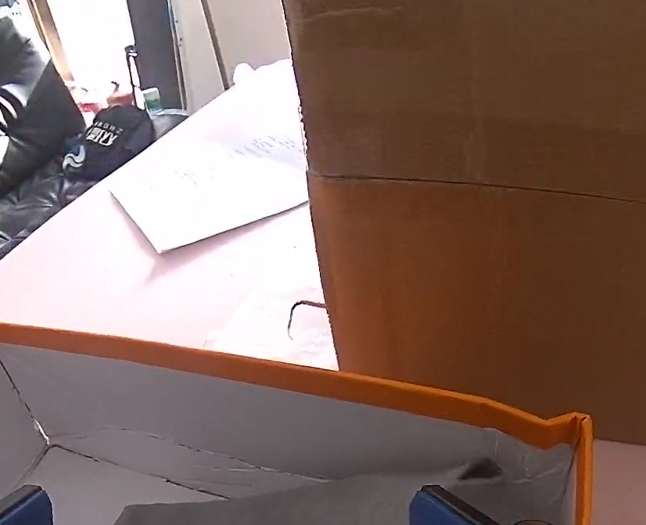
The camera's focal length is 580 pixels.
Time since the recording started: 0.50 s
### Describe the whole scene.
An open box with orange edges and a pale grey interior sits in the foreground, with two blue gripper tips at the bottom of the view. Behind it, a tall brown cardboard surface stands on a pale table beside a white sheet of paper. In the background there is a black leather seat with a dark cap on it, near a bright opening.

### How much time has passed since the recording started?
0.50 s

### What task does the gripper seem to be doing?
Reaching into an open box

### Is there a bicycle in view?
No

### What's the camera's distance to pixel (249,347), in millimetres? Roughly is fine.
365

